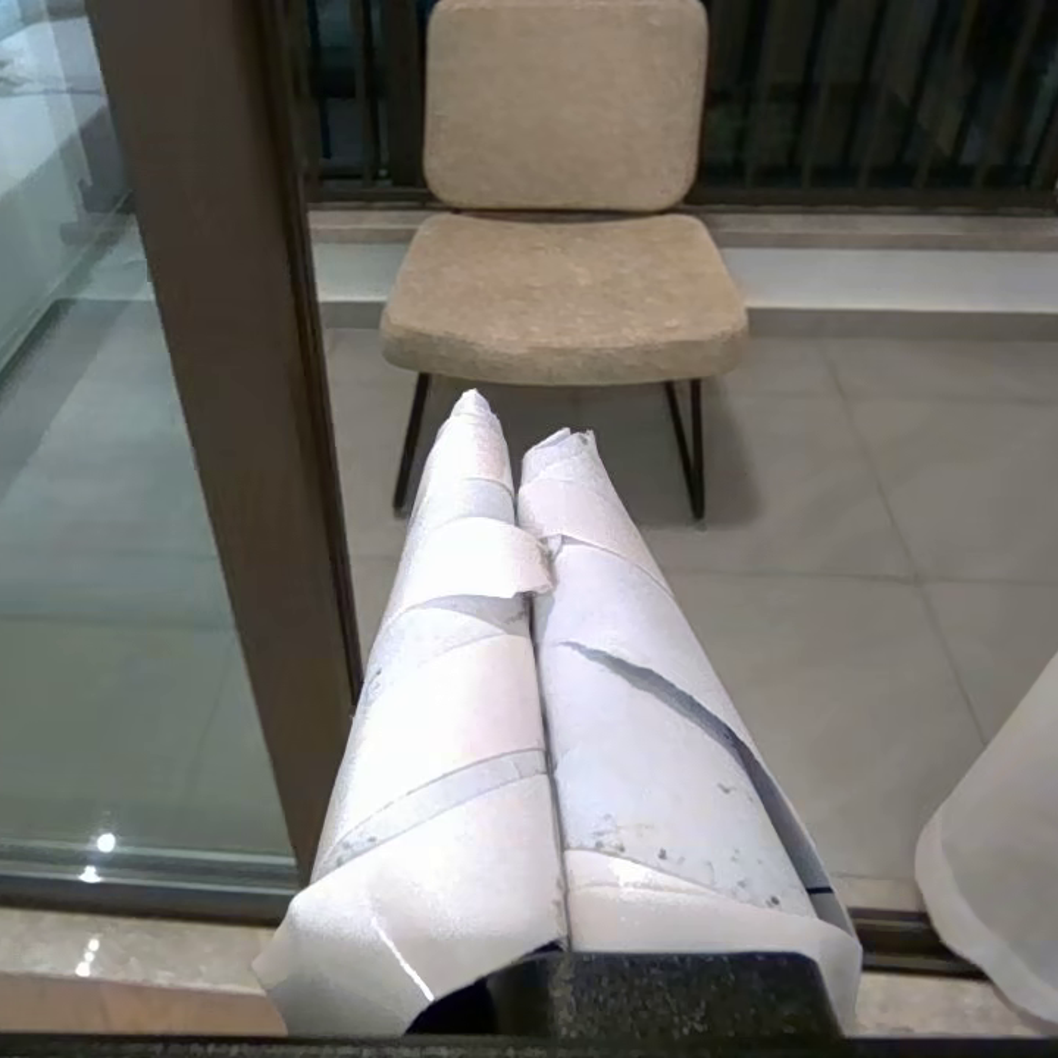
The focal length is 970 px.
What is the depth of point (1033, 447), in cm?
201.9
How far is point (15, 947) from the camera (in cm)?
123.9
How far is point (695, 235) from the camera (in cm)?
192.8
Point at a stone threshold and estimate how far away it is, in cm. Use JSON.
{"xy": [341, 225], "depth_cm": 233.3}
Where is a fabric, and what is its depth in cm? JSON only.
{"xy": [563, 97], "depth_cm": 191.5}
